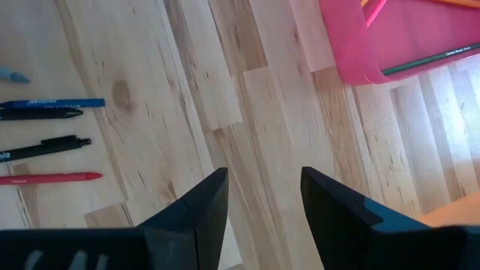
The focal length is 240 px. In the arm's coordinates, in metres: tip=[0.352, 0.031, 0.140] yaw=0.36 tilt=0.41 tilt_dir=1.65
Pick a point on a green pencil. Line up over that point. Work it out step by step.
Green pencil: at (455, 52)
Where the gripper would land: (237, 158)
Offset right in the image ≈ 0.272 m
Offset up in the image ≈ 0.130 m
Image right, in the arm's axes = (cos(yaw), sin(yaw)) = (cos(0.36), sin(0.36)) = (0.936, 0.352)
Image up, in the arm's axes = (-sin(yaw), cos(yaw)) = (-0.352, 0.936)
Move = offset right · image right + offset up · image up = 0.272 · (0.936, 0.352) + 0.130 · (-0.352, 0.936) = (0.209, 0.217) m
Target = tip + move = (0.352, 0.031) + (0.209, 0.217) = (0.561, 0.248) m
Distance to move = √(0.209² + 0.217²) = 0.301 m
Lined up before the move (within 0.02 m)? 0.301 ≥ 0.02, so no
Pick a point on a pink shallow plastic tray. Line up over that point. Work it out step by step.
Pink shallow plastic tray: at (421, 28)
Where the gripper would land: (237, 158)
Offset right in the image ≈ 0.224 m
Offset up in the image ≈ 0.156 m
Image right, in the arm's axes = (cos(yaw), sin(yaw)) = (cos(0.36), sin(0.36)) = (0.936, 0.352)
Image up, in the arm's axes = (-sin(yaw), cos(yaw)) = (-0.352, 0.936)
Move = offset right · image right + offset up · image up = 0.224 · (0.936, 0.352) + 0.156 · (-0.352, 0.936) = (0.155, 0.225) m
Target = tip + move = (0.352, 0.031) + (0.155, 0.225) = (0.507, 0.256) m
Distance to move = √(0.155² + 0.225²) = 0.273 m
Lined up before the move (within 0.02 m)? 0.273 ≥ 0.02, so no
